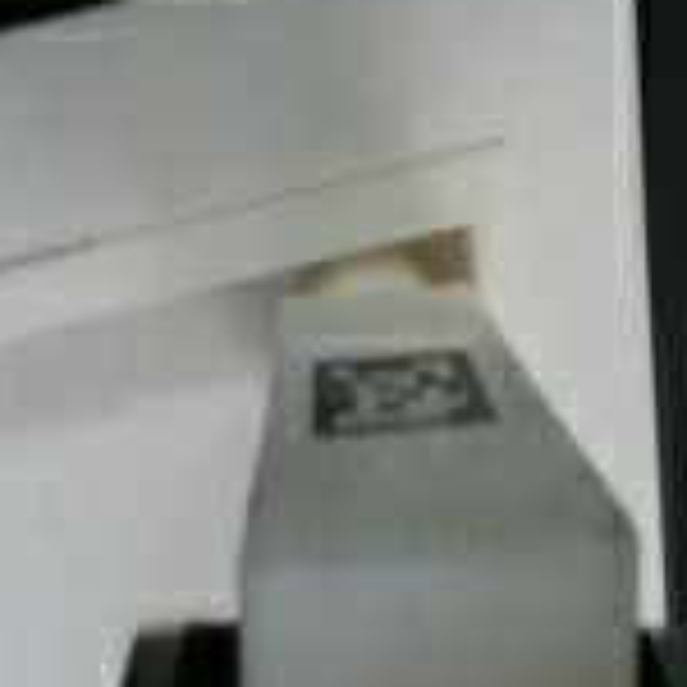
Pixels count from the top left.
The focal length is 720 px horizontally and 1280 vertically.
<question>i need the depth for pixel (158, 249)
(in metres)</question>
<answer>0.119 metres</answer>
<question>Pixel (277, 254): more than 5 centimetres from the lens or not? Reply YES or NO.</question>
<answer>YES</answer>
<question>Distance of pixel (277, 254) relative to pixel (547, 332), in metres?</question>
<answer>0.045 metres</answer>
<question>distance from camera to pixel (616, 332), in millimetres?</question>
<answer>118 millimetres</answer>
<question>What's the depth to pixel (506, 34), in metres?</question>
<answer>0.112 metres</answer>
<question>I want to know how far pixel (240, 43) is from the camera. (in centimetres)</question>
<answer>11.4 centimetres</answer>
